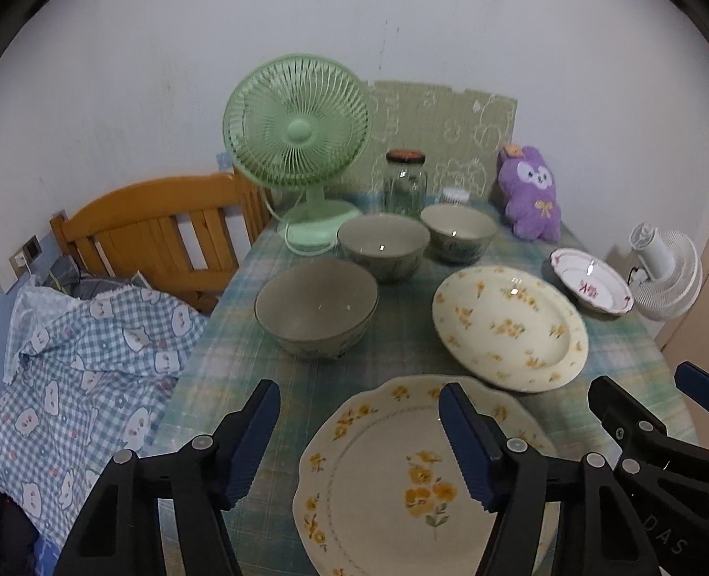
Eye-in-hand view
- Could you estimate how far the point at (187, 166) is from the camera in cm? No need to be exact.
- 61 cm
- I need to know which is nearer the camera, the point at (281, 275) or the point at (573, 223).
- the point at (281, 275)
- How distant is the point at (174, 438) from the point at (151, 368) in cm? No need to be exact.
- 42 cm
